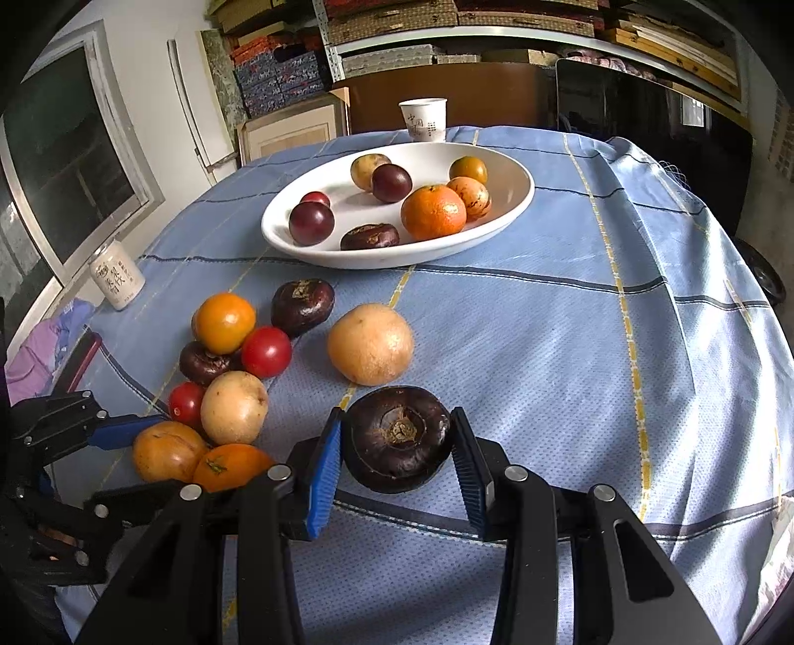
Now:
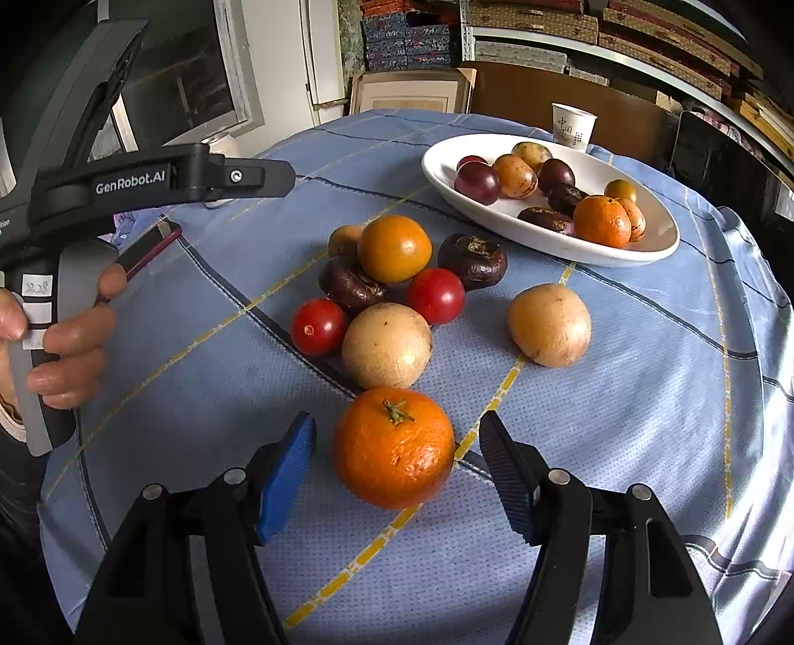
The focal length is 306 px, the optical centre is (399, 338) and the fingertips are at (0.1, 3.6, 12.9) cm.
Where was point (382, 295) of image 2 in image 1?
[227, 365]
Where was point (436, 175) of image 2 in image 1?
[275, 227]
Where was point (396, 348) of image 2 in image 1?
[228, 411]
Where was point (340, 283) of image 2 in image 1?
[191, 366]
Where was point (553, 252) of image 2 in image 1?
[381, 266]
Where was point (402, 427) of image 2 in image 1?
[220, 477]
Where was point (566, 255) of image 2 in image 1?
[397, 263]
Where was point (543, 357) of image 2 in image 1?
[361, 380]
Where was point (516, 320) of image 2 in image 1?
[330, 353]
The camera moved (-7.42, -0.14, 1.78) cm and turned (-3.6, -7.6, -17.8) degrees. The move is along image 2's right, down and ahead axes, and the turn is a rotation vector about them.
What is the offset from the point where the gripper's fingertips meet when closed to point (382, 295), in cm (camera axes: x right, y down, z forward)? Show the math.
Same point in image 1: (227, 365)
Lens distortion: too large to triangulate
Estimated depth ~ 16.4 cm
Right of the camera = (x - centre x) * depth / focal length = (382 - 399) * 16.4 / 306 = -0.9 cm
Down from the camera = (y - centre y) * depth / focal length = (295 - 338) * 16.4 / 306 = -2.3 cm
Offset = (right, down, depth) - fingertips = (-0.9, -2.3, 16.4) - (0.1, 3.6, 12.9) = (-1.0, -5.9, 3.5) cm
Would closing now pinch that exact spot? no
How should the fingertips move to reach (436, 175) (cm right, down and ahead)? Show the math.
Same point in image 1: (275, 227)
Lens distortion: too large to triangulate
Estimated depth ~ 23.9 cm
Right of the camera ~ 3.2 cm
Down from the camera ~ -14.2 cm
Offset = (right, down, depth) - fingertips = (3.2, -14.2, 23.9) - (0.1, 3.6, 12.9) = (3.1, -17.8, 11.0) cm
Would closing now pinch that exact spot? no
